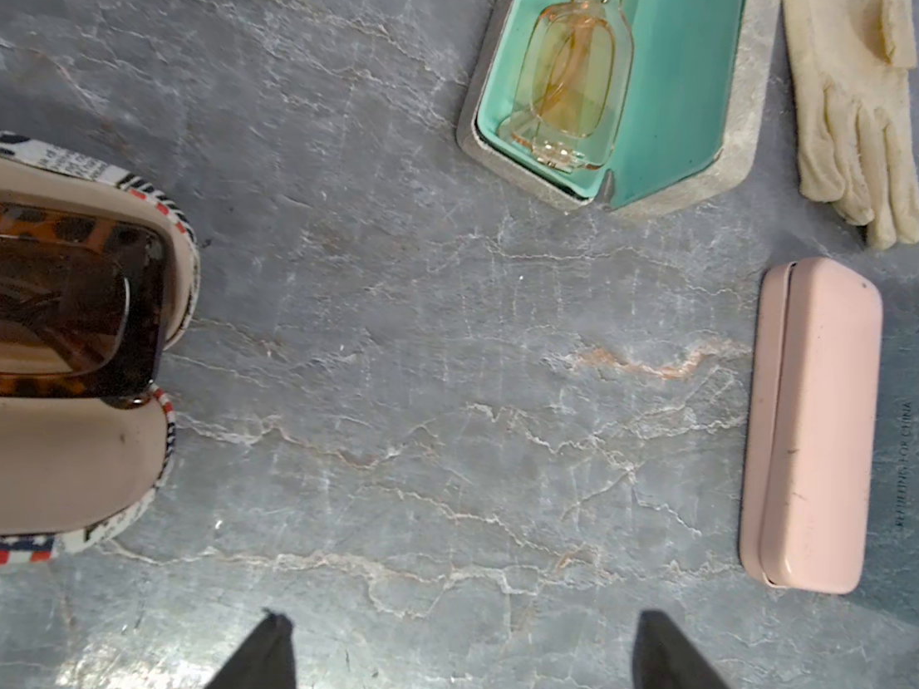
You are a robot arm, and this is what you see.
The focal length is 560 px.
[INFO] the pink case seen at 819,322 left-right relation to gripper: right
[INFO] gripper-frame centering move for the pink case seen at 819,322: 19.3 cm to the right; 4.2 cm down
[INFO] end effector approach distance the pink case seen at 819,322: 19.9 cm
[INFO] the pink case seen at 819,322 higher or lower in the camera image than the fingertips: higher
